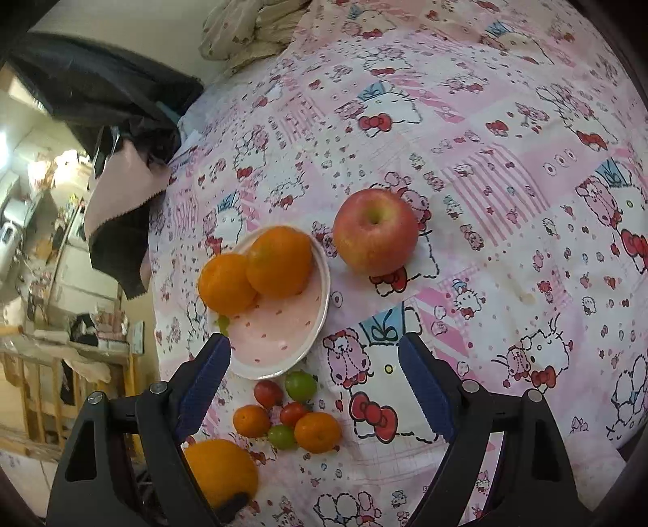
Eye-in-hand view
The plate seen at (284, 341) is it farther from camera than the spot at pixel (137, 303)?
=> Nope.
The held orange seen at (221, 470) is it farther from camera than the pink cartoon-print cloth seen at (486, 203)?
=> Nope.
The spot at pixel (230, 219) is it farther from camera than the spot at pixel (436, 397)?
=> Yep.
